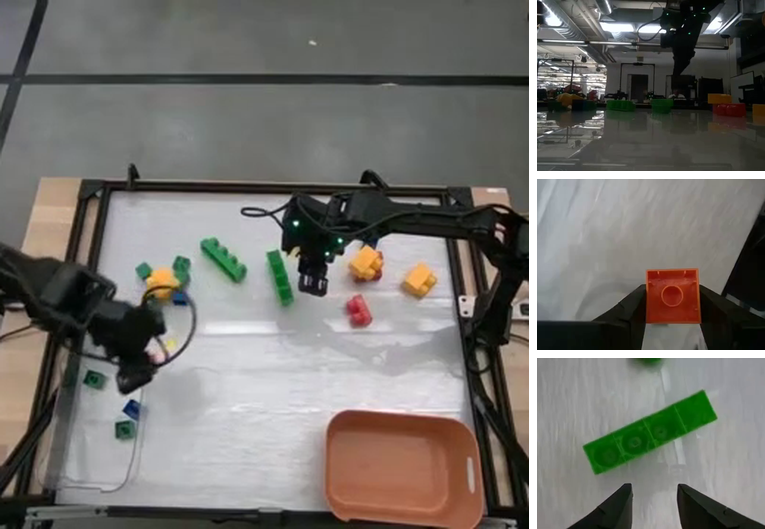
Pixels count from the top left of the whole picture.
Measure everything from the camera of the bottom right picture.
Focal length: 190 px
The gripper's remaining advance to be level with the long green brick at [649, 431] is 8.1 cm.
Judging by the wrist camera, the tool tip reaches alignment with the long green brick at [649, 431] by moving up.
